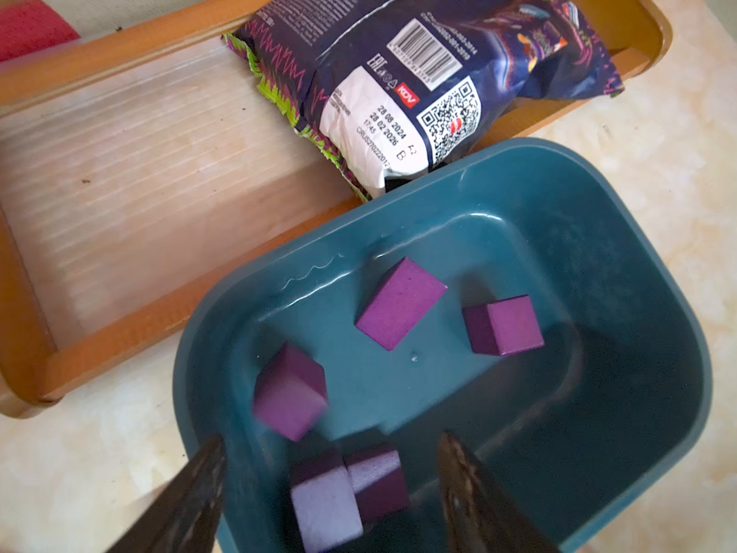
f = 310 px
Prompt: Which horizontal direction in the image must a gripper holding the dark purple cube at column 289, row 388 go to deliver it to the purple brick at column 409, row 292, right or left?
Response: right

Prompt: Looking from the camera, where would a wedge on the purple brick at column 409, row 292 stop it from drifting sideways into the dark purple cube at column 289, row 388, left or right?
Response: left

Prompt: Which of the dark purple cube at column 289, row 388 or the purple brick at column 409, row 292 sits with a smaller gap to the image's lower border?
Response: the dark purple cube

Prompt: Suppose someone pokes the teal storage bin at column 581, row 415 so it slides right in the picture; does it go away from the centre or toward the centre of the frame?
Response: away from the centre

